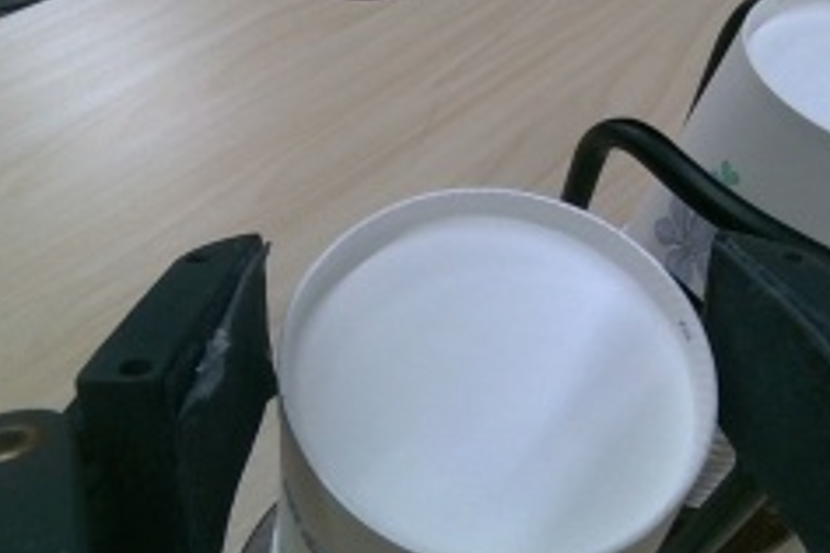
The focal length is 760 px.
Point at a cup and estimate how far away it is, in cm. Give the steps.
Location: (499, 386)
Opposite edges: (281, 423), (712, 423)
Apparent size = 712 - 281 = 431 px
True size ≈ 4.6 cm
Depth = focal length · true size / apparent size = 760 · 4.6 / 431 = 8.1 cm
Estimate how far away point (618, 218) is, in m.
0.30
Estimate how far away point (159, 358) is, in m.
0.07
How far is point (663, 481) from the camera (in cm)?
7.8
